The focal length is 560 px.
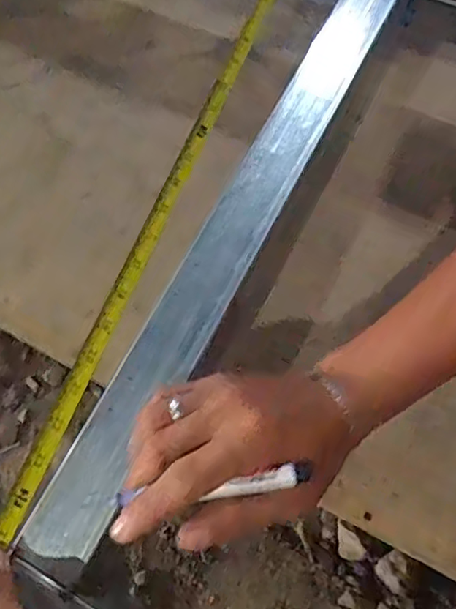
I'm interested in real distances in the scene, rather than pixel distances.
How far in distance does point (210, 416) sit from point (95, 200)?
0.39 m

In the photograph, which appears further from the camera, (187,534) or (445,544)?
(445,544)

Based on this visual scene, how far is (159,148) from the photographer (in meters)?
0.66

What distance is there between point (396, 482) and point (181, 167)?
348 millimetres

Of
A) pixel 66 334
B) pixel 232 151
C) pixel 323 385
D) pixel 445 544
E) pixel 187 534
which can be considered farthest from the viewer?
pixel 232 151

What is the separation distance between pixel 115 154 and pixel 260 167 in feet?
0.85

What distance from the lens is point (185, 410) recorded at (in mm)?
328

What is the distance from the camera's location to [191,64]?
0.70 m

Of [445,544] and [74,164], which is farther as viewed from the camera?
[74,164]

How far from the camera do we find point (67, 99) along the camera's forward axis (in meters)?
0.70

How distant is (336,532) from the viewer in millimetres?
562

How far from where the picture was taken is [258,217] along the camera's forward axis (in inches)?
17.72

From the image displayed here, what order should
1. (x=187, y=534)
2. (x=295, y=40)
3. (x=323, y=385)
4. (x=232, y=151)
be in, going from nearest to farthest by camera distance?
(x=187, y=534) < (x=323, y=385) < (x=232, y=151) < (x=295, y=40)

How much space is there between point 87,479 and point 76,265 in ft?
0.97

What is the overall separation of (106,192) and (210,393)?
37.7cm

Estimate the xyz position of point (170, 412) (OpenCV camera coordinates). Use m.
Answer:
(-0.034, 0.063, 0.332)

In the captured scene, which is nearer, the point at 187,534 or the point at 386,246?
the point at 187,534

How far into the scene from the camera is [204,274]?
0.44m

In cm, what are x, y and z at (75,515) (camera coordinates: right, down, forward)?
(-10.1, 14.0, 37.0)

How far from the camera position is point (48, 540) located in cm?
36.3

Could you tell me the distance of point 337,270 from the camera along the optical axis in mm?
621

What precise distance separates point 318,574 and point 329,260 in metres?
0.32

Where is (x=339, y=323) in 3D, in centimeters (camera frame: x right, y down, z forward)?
(11.4, 1.9, 59.3)
